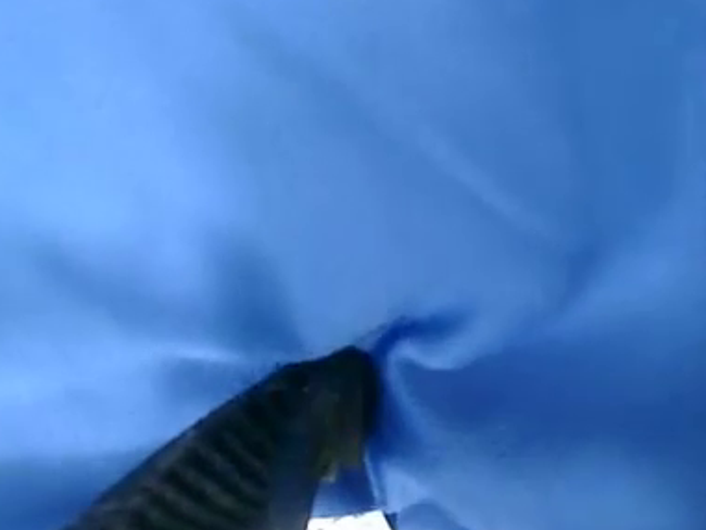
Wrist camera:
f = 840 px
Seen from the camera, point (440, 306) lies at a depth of five inches.
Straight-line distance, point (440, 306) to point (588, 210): one inch.
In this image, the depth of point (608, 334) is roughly five inches.
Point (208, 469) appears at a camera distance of four inches.
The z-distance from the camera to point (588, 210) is four inches.
